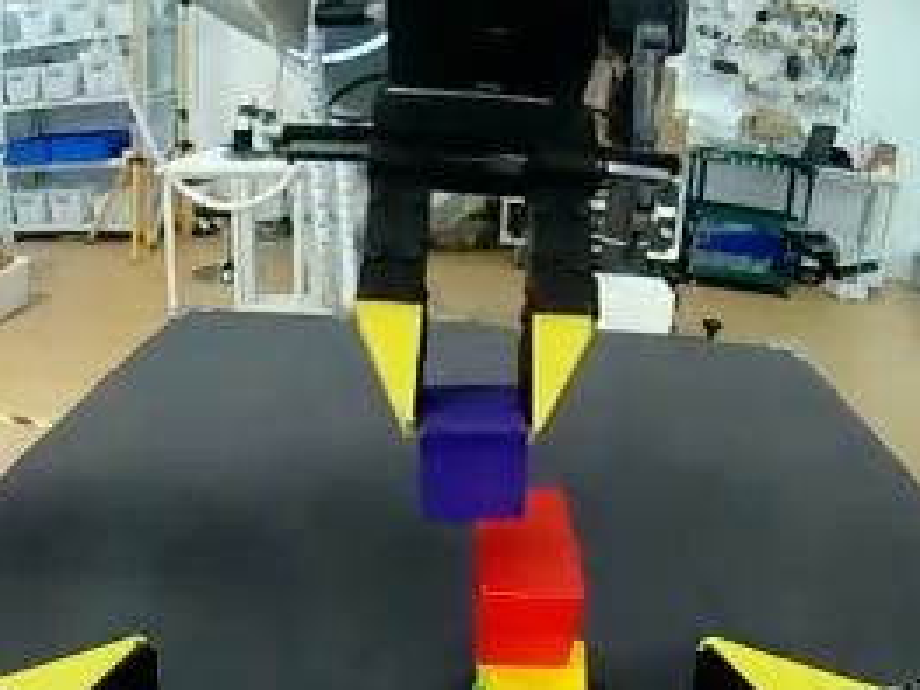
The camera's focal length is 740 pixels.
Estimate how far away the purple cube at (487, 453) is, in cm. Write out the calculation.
Actual span ≈ 3.0 cm
Edge pixels: (418, 453), (526, 453)
Span in pixels = 526 − 418 = 108 px
Depth = focal length × actual span ÷ span in pixels = 740 × 3.0 ÷ 108 = 20.6 cm
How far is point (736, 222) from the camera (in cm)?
396.5
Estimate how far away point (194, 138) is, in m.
4.242
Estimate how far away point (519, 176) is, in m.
0.245
